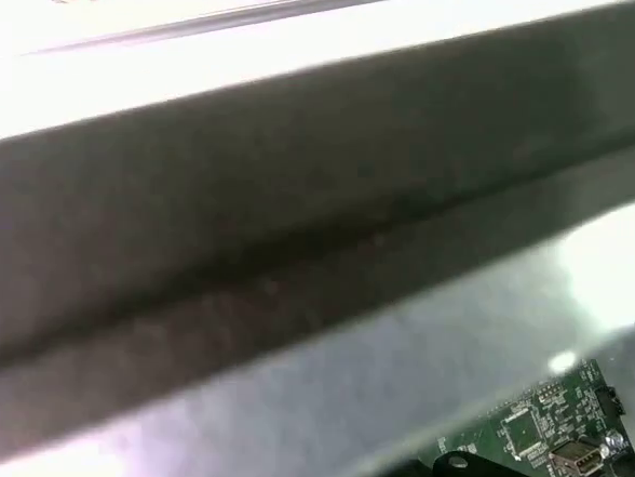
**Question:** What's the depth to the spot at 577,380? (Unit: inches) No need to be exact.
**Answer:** roughly 8 inches

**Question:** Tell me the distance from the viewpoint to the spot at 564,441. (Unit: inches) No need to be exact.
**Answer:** roughly 7 inches

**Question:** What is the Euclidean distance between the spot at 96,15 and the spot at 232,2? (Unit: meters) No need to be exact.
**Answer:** roughly 0.06 meters

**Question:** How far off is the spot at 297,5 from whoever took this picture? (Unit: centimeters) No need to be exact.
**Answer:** roughly 22 centimeters

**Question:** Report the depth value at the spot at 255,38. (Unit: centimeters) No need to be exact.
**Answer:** roughly 21 centimeters

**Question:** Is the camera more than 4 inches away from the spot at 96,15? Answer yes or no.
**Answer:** yes

